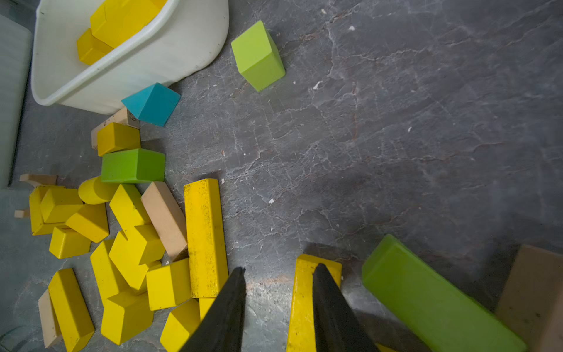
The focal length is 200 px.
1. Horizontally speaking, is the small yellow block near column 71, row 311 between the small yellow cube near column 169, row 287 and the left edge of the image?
Yes.
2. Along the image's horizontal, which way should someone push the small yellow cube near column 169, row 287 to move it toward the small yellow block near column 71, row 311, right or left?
Left.
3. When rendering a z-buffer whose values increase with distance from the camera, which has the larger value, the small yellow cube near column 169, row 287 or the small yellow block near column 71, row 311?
The small yellow block.
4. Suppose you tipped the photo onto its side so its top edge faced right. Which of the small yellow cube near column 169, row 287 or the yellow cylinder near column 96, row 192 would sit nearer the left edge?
The small yellow cube.
